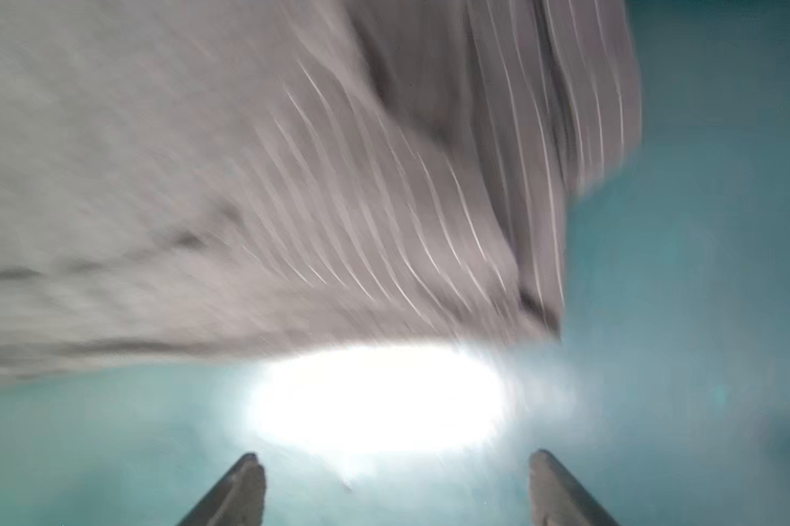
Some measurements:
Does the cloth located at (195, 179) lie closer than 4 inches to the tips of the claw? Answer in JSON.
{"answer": false}
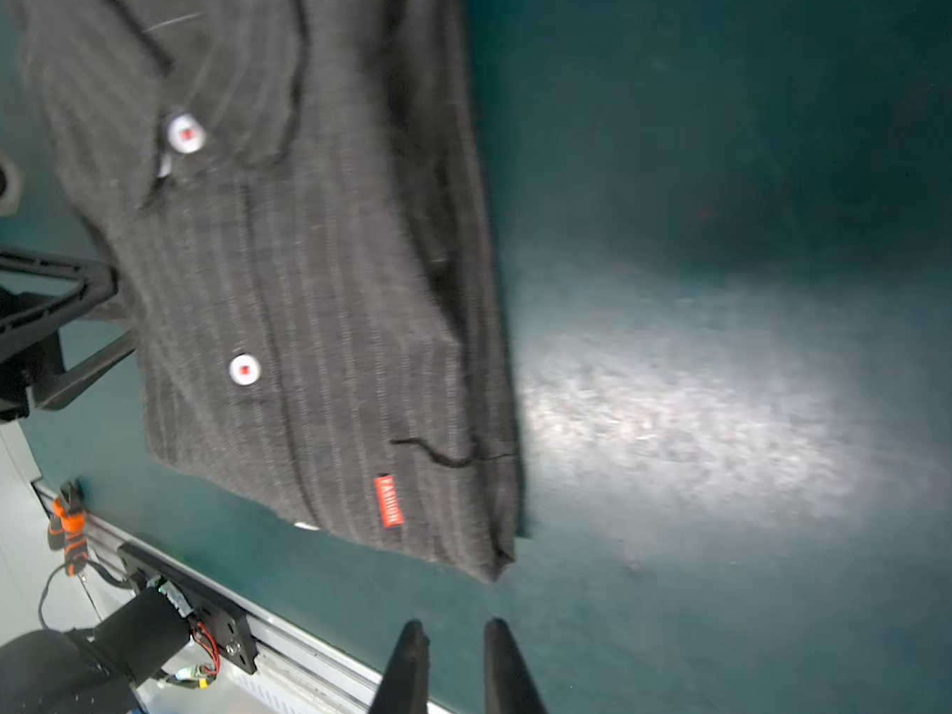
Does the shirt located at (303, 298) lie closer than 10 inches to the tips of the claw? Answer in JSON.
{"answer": true}
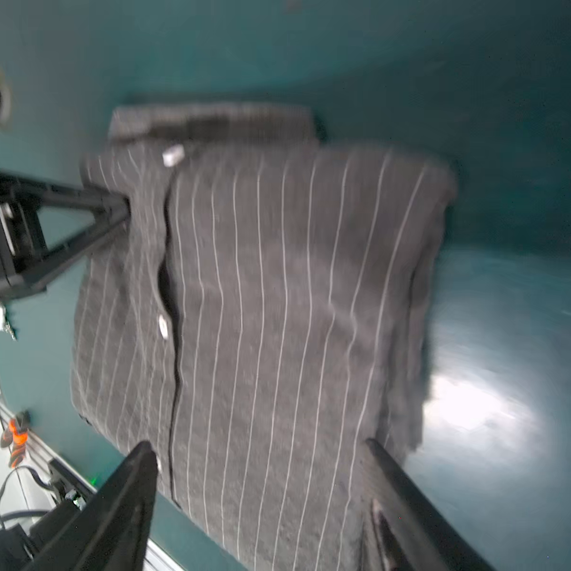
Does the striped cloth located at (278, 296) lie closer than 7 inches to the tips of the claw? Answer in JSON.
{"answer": true}
